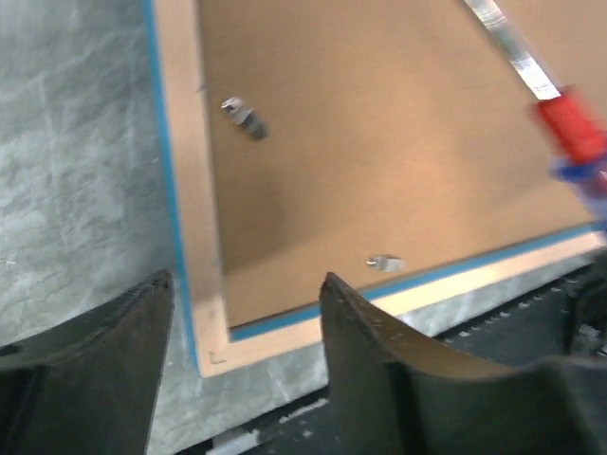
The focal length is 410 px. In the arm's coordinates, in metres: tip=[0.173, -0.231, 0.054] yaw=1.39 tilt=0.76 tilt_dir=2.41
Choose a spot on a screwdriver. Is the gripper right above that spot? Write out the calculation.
Screwdriver: at (597, 165)
Going straight down, the gripper lands at: (221, 257)
Error right in the image ≈ 0.104 m
Error up in the image ≈ 0.043 m
Image right, in the arm's axes = (cos(yaw), sin(yaw)) = (cos(1.39), sin(1.39)) = (0.180, 0.984)
Image up, in the arm's axes = (-sin(yaw), cos(yaw)) = (-0.984, 0.180)
Move = error right × image right + error up × image up = 0.104 × (0.180, 0.984) + 0.043 × (-0.984, 0.180) = (-0.024, 0.110) m
New position = tip + move = (0.173, -0.231) + (-0.024, 0.110) = (0.149, -0.121) m
Length of the move = √((-0.024)² + 0.110²) = 0.113 m
Lined up (within 0.02 m)? 0.113 ≥ 0.02, so no
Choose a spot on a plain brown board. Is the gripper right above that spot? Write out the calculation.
Plain brown board: at (396, 168)
Going straight down, the gripper lands at: (221, 257)
Error right in the image ≈ 0.102 m
Error up in the image ≈ 0.033 m
Image right, in the arm's axes = (cos(yaw), sin(yaw)) = (cos(1.39), sin(1.39)) = (0.180, 0.984)
Image up, in the arm's axes = (-sin(yaw), cos(yaw)) = (-0.984, 0.180)
Move = error right × image right + error up × image up = 0.102 × (0.180, 0.984) + 0.033 × (-0.984, 0.180) = (-0.014, 0.106) m
New position = tip + move = (0.173, -0.231) + (-0.014, 0.106) = (0.159, -0.125) m
Length of the move = √((-0.014)² + 0.106²) = 0.107 m
Lined up (within 0.02 m)? 0.107 ≥ 0.02, so no
